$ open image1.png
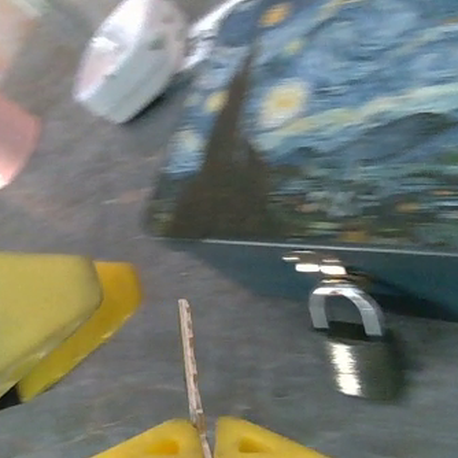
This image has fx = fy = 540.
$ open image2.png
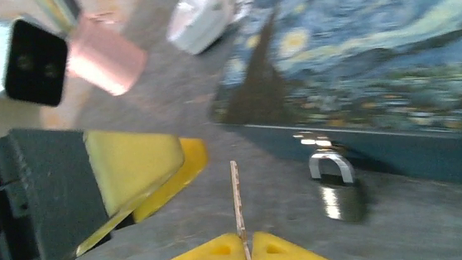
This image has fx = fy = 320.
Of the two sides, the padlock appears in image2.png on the right.
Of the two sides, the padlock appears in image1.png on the right.
